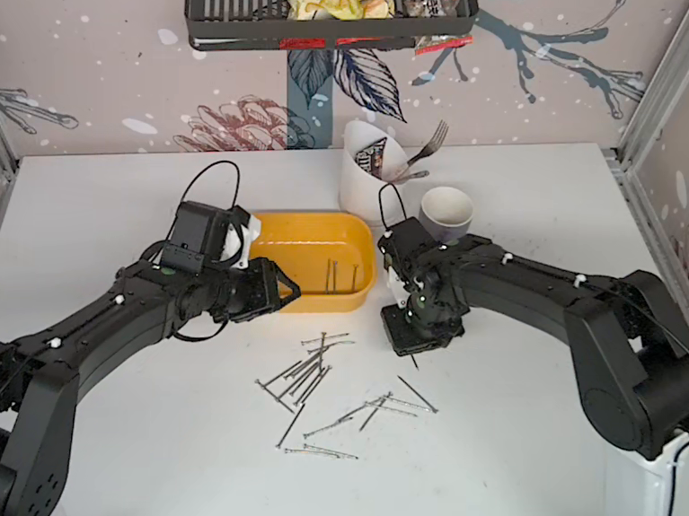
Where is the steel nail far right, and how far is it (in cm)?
(399, 377), 95.2 cm
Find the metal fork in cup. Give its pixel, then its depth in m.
(439, 134), 1.068 m
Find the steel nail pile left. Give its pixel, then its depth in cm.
(292, 389), 94.2 cm
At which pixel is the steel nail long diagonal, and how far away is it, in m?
(366, 405), 0.925 m
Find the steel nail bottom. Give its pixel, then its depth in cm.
(291, 450), 88.2 cm
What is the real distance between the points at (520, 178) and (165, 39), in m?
0.699
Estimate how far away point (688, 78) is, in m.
1.108
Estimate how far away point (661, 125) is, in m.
1.191
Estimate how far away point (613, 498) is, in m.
0.608
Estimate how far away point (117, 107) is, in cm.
120.6
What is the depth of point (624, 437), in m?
0.532
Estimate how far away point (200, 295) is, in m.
0.719
